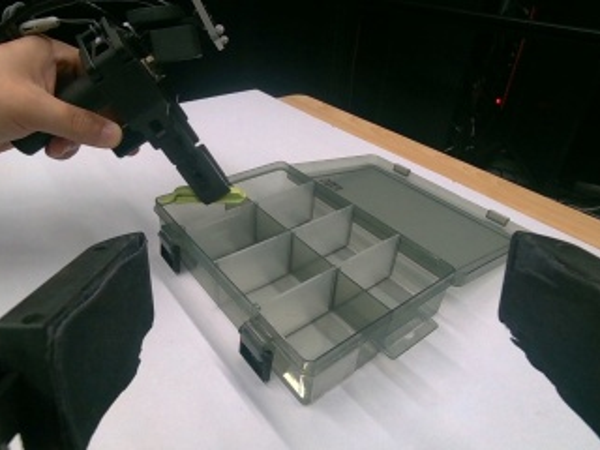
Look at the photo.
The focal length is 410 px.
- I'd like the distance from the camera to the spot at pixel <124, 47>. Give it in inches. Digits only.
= 9.2
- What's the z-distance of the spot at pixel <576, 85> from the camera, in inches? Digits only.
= 56.2
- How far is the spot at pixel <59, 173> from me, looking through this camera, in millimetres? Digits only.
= 430
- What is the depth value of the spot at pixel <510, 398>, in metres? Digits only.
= 0.241
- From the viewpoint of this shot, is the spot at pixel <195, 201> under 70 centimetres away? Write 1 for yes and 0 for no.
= 1
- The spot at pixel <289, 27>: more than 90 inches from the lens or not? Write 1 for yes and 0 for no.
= 0
